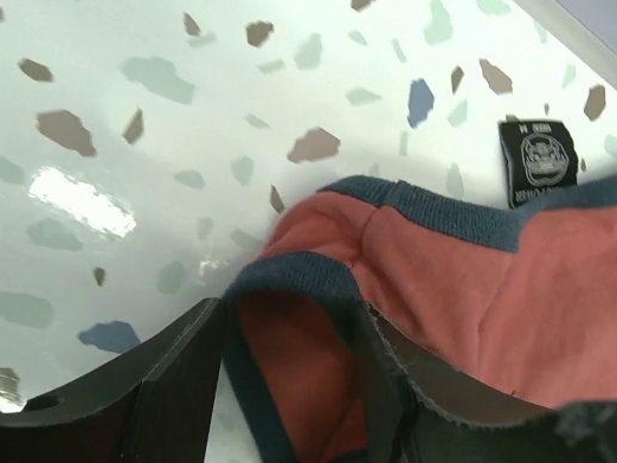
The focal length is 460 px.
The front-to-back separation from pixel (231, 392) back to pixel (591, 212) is 5 cm.
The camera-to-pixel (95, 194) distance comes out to 16 cm.
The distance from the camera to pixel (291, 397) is 17 cm.
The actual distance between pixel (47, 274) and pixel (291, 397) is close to 9 cm.
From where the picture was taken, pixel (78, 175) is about 16 cm away.
